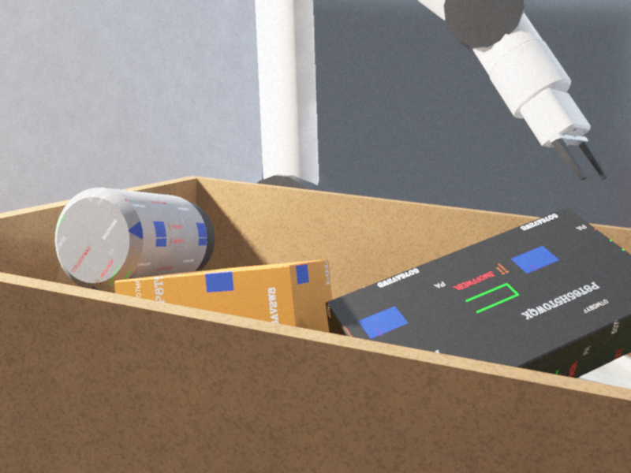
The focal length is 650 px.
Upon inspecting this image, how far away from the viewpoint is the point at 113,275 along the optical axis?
1.327 feet

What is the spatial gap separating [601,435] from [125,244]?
0.285 meters

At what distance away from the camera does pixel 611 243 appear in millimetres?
385

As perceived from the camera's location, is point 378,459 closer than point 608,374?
Yes

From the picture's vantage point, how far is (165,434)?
294mm

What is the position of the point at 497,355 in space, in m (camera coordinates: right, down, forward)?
(0.093, 0.061, 0.329)

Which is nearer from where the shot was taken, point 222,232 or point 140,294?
point 140,294

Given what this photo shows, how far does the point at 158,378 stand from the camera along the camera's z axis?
289mm

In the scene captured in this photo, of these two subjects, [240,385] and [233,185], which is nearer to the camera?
[240,385]

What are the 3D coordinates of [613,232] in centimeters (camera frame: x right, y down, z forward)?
(26.8, -0.3, 58.2)

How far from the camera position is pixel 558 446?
0.787 feet

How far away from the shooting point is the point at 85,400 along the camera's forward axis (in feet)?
0.998

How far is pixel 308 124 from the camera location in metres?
0.758

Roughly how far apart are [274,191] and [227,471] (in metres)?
0.416

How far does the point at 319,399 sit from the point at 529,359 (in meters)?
0.122

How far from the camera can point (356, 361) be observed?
0.847 feet

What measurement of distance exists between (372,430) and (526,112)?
530 mm
